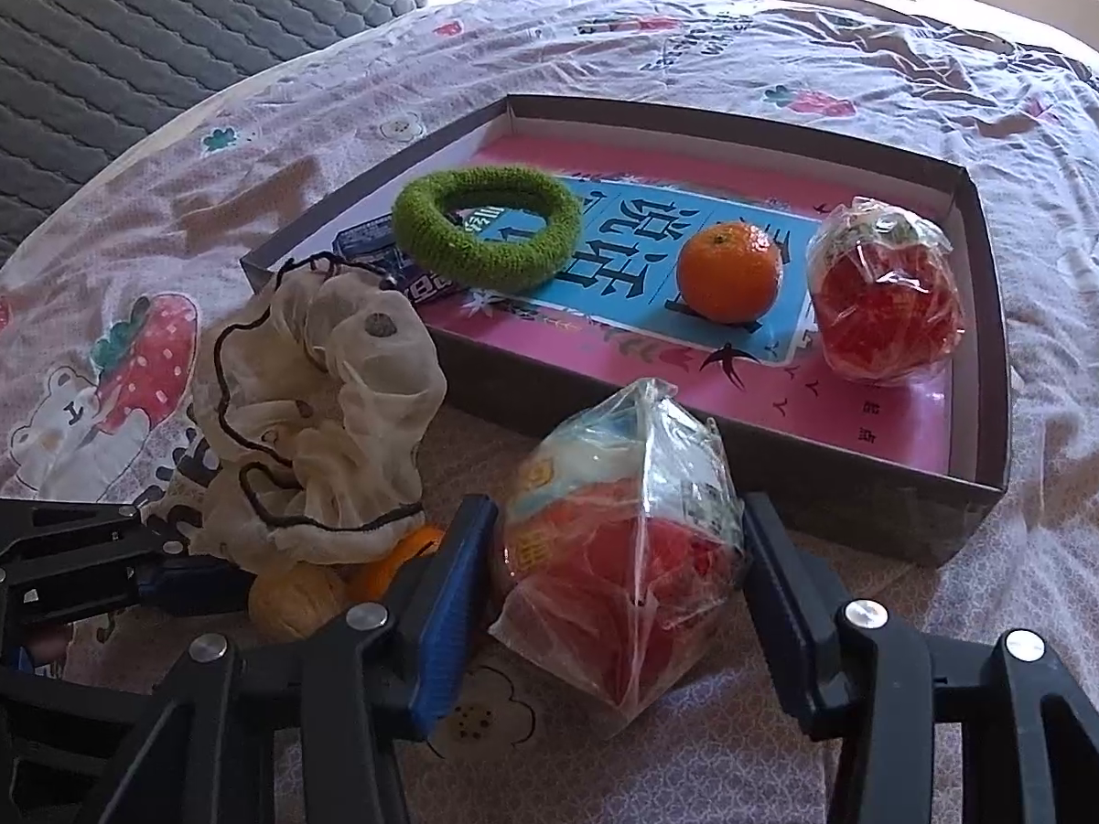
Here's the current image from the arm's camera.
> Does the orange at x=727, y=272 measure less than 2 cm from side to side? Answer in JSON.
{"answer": false}
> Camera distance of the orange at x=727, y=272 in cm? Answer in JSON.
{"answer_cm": 19.1}
